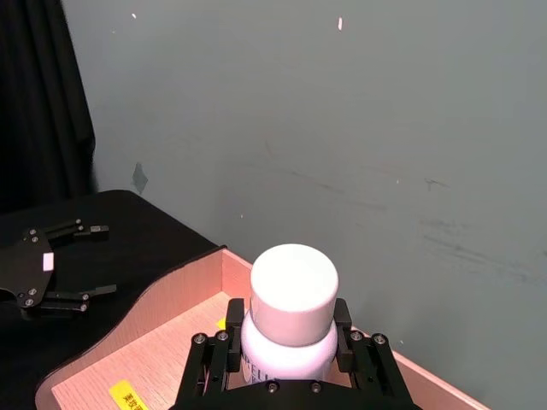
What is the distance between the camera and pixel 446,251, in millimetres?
347
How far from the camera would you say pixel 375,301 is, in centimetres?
42
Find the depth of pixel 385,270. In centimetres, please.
40
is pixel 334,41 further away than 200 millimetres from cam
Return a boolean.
True
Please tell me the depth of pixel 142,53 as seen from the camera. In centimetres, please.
62
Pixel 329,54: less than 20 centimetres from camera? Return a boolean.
False
